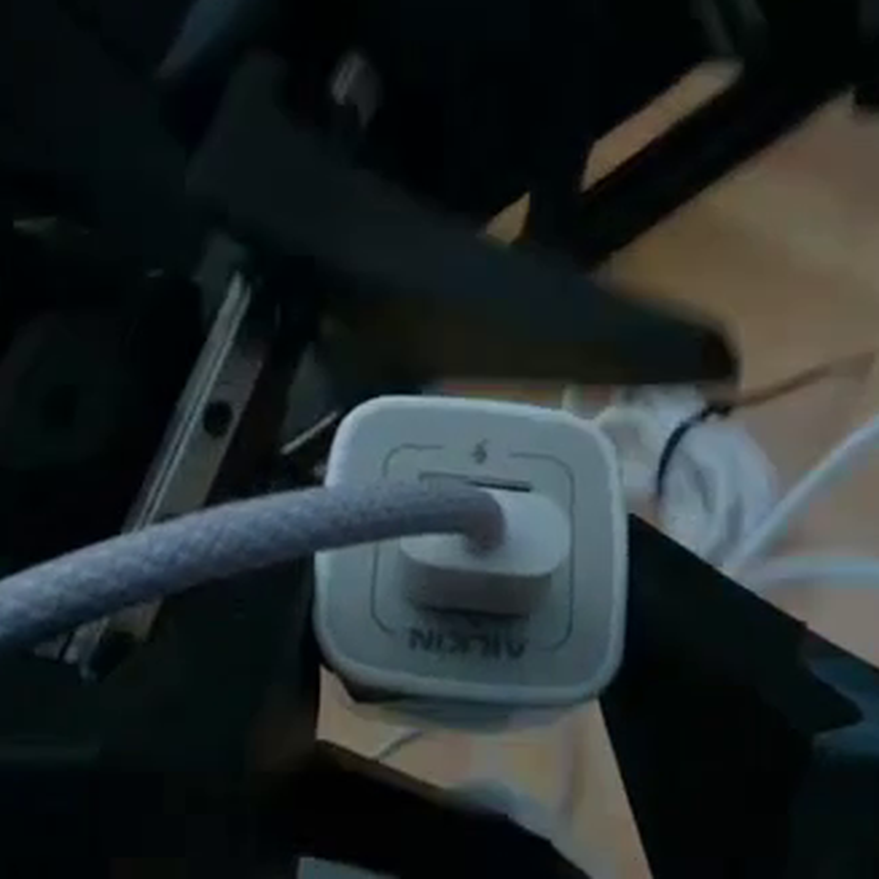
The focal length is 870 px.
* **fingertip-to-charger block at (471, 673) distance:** 2.9 centimetres
